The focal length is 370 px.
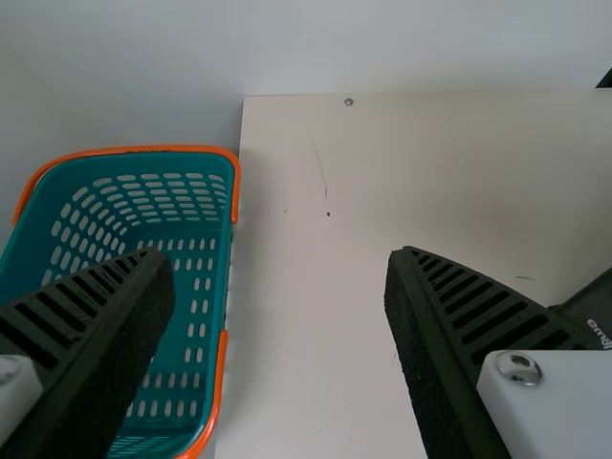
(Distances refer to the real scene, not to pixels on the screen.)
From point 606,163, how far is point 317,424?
52.9 centimetres

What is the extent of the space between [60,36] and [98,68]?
55 millimetres

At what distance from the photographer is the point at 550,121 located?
56.3 centimetres

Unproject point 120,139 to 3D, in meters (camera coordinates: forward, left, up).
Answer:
(0.656, 0.328, 0.149)

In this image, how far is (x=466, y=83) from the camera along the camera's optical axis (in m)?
0.58

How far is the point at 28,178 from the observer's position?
21.85 inches

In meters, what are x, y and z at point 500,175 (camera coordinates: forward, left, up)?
(0.519, -0.272, 0.067)

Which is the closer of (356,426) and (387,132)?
(356,426)

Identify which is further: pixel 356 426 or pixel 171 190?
pixel 171 190

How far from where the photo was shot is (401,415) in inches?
15.17

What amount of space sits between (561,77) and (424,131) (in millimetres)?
243

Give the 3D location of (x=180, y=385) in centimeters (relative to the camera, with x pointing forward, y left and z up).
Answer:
(46.7, 15.9, -20.5)

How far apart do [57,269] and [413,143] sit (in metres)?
0.51

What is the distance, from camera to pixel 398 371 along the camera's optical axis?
40.5 cm

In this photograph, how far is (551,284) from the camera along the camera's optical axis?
447 millimetres

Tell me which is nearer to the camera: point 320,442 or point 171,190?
point 320,442

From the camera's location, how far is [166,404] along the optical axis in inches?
17.95

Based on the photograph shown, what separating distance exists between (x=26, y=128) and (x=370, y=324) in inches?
22.21

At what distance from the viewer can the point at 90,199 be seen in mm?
515

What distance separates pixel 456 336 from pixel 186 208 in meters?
0.56

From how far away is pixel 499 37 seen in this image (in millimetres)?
512
